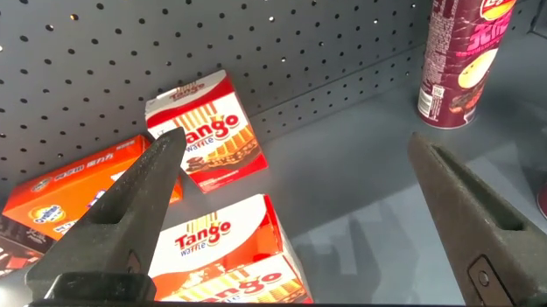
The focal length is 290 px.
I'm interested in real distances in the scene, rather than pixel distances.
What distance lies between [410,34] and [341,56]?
0.335ft

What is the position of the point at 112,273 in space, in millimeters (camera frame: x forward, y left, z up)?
(65, 37, -27)

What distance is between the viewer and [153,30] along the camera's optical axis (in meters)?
0.292

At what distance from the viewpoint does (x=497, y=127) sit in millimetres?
352

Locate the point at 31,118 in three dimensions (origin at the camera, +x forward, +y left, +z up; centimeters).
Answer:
(30.8, 26.2, 3.8)

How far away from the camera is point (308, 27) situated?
13.33 inches

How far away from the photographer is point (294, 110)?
41.2cm

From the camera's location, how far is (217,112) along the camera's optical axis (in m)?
0.313

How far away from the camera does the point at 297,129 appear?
43.4cm

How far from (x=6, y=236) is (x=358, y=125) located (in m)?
0.481

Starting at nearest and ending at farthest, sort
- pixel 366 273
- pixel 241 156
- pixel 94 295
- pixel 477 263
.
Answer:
1. pixel 94 295
2. pixel 477 263
3. pixel 366 273
4. pixel 241 156

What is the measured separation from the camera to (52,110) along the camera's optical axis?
0.310 meters

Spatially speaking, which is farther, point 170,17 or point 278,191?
point 278,191

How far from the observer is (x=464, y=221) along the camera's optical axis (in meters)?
0.087

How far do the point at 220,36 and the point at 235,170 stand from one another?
16.7cm

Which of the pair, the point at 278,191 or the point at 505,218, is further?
the point at 278,191

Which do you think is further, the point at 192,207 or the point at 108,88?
the point at 192,207

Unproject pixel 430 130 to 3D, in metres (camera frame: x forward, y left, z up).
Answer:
(0.373, -0.205, 0.030)

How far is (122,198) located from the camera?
0.086 m

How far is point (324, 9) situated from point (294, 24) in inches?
1.49

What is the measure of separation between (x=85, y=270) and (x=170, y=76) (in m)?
0.298

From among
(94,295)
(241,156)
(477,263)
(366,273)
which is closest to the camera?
(94,295)

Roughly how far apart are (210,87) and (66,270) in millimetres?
268
